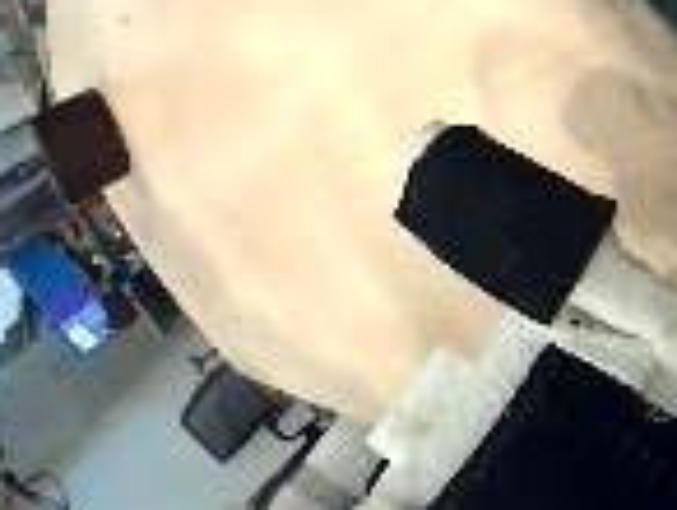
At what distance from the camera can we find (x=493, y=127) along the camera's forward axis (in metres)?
0.096

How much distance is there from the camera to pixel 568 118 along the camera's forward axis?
80 millimetres

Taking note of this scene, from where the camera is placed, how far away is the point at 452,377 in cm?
19.8

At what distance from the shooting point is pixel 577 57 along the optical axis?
0.067 meters

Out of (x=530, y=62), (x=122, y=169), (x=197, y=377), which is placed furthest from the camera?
(x=197, y=377)

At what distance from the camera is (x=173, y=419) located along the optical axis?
230.1 cm

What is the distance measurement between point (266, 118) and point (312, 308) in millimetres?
157

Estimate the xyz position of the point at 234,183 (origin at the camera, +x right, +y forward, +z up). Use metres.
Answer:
(-0.071, 0.233, 0.045)

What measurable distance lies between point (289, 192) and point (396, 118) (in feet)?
0.300

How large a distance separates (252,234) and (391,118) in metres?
0.169

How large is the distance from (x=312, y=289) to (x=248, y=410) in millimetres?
2233

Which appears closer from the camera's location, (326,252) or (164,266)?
(326,252)

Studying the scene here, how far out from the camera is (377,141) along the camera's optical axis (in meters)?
0.131

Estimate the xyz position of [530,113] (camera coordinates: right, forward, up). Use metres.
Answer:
(0.056, 0.086, 0.040)

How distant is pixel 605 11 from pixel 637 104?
0.027 meters

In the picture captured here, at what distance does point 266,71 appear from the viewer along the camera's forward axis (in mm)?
146

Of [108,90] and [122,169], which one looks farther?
[122,169]

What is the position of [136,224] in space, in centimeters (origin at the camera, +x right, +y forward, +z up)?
(-35.0, 58.3, 3.5)

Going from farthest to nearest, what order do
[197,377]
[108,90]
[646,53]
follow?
[197,377]
[108,90]
[646,53]

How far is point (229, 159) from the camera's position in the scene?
0.716 feet

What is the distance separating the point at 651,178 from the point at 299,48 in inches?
5.36

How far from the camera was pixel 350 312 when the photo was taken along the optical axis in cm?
24.5

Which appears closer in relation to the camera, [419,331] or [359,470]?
[419,331]
